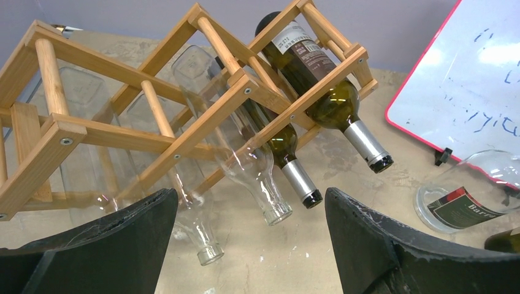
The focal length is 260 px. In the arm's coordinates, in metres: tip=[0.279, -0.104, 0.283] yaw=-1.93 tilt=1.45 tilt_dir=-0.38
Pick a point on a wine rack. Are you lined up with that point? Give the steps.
Wine rack: pixel (49, 136)
Where the gripper would land if lowered vertically: (222, 278)
Error right in the picture: about -0.139 m
Error up in the picture: about 0.048 m
Picture right, in the arm's axes = (cos(yaw), sin(yaw)) = (cos(-1.93), sin(-1.93)) = (-0.352, -0.936)
Picture up, in the arm's axes = (-sin(yaw), cos(yaw)) = (0.936, -0.352)
Move = error right * picture right + error up * picture up = -0.139 * (-0.352, -0.936) + 0.048 * (0.936, -0.352) = (0.094, 0.113) m
Goal = tip + move = (0.279, -0.104) + (0.094, 0.113) = (0.373, 0.009) m
Distance to move = sqrt(0.094^2 + 0.113^2) = 0.147 m
Lined up (within 0.02 m)? 0.147 >= 0.02, so no
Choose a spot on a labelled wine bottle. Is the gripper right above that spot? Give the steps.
Labelled wine bottle: pixel (282, 143)
Where the gripper would land if lowered vertically: (222, 278)
Error right in the picture: about 0.066 m
Error up in the picture: about 0.165 m
Picture right, in the arm's axes = (cos(yaw), sin(yaw)) = (cos(-1.93), sin(-1.93)) = (-0.352, -0.936)
Picture up, in the arm's axes = (-sin(yaw), cos(yaw)) = (0.936, -0.352)
Move = error right * picture right + error up * picture up = 0.066 * (-0.352, -0.936) + 0.165 * (0.936, -0.352) = (0.131, -0.120) m
Goal = tip + move = (0.279, -0.104) + (0.131, -0.120) = (0.410, -0.224) m
Distance to move = sqrt(0.131^2 + (-0.120)^2) = 0.178 m
Lined up (within 0.02 m)? 0.178 >= 0.02, so no
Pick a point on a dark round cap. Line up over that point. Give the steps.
Dark round cap: pixel (385, 162)
Where the gripper would land if lowered vertically: (222, 278)
Error right in the picture: about 0.180 m
Error up in the picture: about 0.108 m
Picture right, in the arm's axes = (cos(yaw), sin(yaw)) = (cos(-1.93), sin(-1.93)) = (-0.352, -0.936)
Picture up, in the arm's axes = (-sin(yaw), cos(yaw)) = (0.936, -0.352)
Move = error right * picture right + error up * picture up = 0.180 * (-0.352, -0.936) + 0.108 * (0.936, -0.352) = (0.038, -0.206) m
Goal = tip + move = (0.279, -0.104) + (0.038, -0.206) = (0.317, -0.310) m
Distance to move = sqrt(0.038^2 + (-0.206)^2) = 0.209 m
Lined up before moving (within 0.02 m)? 0.209 >= 0.02, so no
